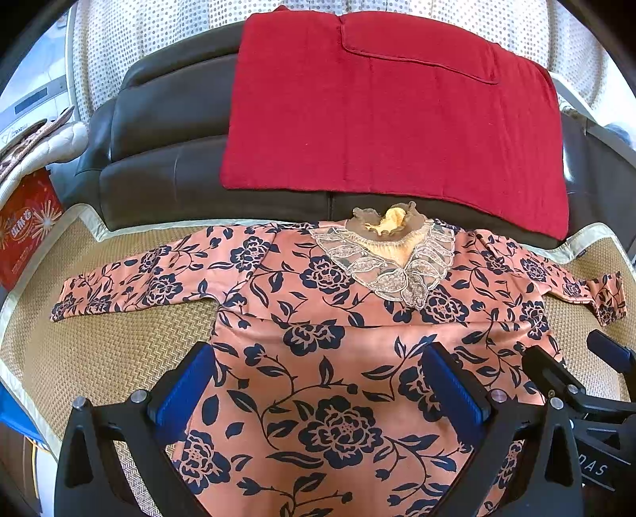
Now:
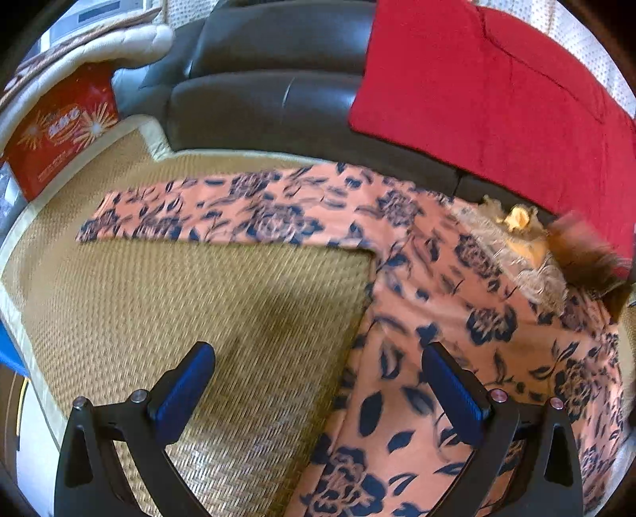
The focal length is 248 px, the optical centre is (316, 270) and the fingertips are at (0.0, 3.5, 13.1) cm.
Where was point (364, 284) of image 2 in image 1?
[212, 323]
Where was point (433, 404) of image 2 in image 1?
[254, 403]
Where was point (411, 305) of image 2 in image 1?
[237, 333]
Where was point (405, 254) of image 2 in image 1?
[242, 293]
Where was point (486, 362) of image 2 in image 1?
[310, 370]
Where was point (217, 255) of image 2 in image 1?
[131, 319]
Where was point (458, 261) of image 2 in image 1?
[303, 284]
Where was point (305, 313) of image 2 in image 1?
[172, 350]
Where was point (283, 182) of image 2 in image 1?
[170, 255]
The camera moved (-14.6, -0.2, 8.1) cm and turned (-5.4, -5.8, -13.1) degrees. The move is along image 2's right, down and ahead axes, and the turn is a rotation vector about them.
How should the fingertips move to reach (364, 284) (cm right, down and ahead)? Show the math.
Same point in image 1: (212, 323)
Lens distortion: too large to triangulate
Estimated depth ≈ 20.5 cm
Right of the camera = (x - centre x) × depth / focal length = (364 - 316) × 20.5 / 248 = 4.0 cm
Down from the camera = (y - centre y) × depth / focal length = (284 - 270) × 20.5 / 248 = 1.2 cm
Offset = (right, down, depth) - fingertips = (4.0, 1.2, 20.5) - (0.0, 3.5, 13.1) = (4.0, -2.3, 7.4) cm
Between the fingers? no
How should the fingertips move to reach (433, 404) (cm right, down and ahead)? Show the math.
Same point in image 1: (254, 403)
Lens distortion: too large to triangulate
Estimated depth ≈ 14.1 cm
Right of the camera ≈ 8.2 cm
Down from the camera ≈ 9.4 cm
Offset = (right, down, depth) - fingertips = (8.2, 9.4, 14.1) - (0.0, 3.5, 13.1) = (8.2, 5.9, 1.0) cm
Between the fingers? no
